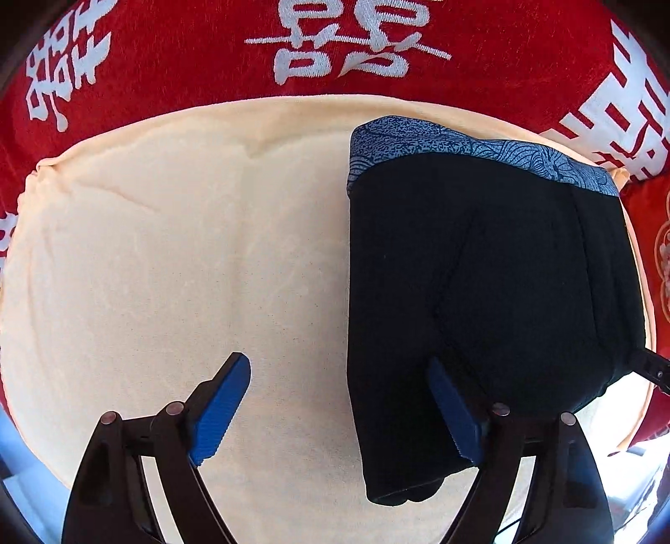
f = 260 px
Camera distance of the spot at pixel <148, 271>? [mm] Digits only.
195
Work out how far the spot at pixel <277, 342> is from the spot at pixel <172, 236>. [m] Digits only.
0.136
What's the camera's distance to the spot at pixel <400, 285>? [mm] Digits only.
128
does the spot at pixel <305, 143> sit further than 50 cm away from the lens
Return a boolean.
false
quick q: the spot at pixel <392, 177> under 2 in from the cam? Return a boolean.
false
